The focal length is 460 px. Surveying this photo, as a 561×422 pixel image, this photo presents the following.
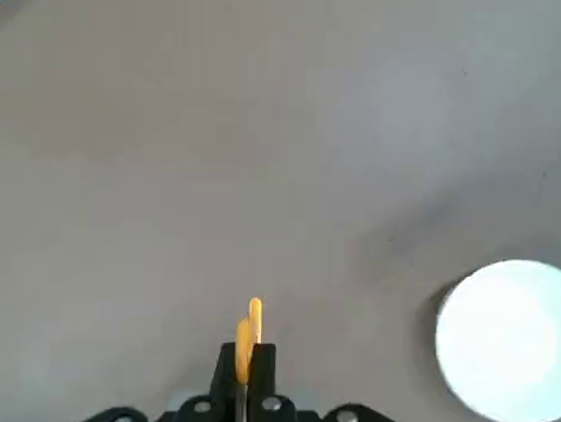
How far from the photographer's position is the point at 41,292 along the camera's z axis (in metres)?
0.414

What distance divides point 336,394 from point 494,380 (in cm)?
12.7

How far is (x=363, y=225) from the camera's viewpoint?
0.395m

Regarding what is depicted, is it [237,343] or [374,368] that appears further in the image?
[374,368]

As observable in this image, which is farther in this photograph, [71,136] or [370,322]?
[71,136]

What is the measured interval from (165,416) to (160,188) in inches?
12.39

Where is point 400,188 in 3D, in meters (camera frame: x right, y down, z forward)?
(0.104, -0.019, 0.394)

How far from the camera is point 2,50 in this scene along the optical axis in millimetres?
426

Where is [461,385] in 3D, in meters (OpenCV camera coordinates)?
(0.133, 0.129, 0.339)

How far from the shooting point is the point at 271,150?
40.4 centimetres

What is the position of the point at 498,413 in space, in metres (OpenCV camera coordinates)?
(0.160, 0.148, 0.337)

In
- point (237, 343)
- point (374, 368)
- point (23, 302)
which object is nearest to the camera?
point (237, 343)

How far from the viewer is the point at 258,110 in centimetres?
40.6

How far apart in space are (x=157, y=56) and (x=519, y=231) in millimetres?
353

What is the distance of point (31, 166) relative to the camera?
1.377 feet

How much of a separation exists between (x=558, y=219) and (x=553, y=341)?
0.327 ft

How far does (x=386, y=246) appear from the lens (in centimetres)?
39.3

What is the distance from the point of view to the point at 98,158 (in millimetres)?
415

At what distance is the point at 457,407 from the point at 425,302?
0.294 feet

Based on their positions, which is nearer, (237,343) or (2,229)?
(237,343)

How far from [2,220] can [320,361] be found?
0.316 metres

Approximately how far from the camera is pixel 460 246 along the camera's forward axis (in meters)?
0.388

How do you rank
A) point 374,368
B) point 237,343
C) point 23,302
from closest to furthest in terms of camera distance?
point 237,343
point 374,368
point 23,302
